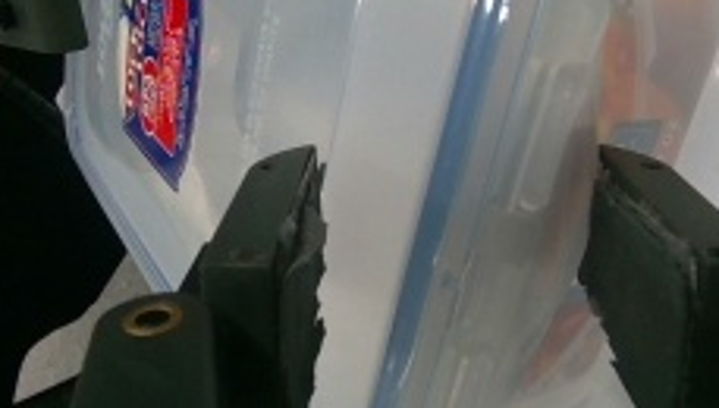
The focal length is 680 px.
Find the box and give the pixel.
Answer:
(359, 23)

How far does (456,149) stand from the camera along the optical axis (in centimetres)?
7.9

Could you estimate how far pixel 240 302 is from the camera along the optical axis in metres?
0.070

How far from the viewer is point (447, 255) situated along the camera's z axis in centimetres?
8.3

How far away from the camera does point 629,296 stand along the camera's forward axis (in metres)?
0.084

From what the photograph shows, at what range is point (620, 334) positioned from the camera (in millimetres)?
87

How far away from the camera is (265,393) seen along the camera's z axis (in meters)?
0.073

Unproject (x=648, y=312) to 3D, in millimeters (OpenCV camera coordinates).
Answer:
(34, 13, 79)

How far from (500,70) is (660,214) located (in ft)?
0.084

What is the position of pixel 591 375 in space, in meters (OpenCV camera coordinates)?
(0.051, 0.038, 0.151)

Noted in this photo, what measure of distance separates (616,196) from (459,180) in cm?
2.4

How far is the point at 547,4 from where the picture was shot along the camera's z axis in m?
0.077

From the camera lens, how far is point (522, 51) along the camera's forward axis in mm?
77

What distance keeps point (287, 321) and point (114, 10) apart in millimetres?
177

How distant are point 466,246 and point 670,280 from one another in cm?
2.3
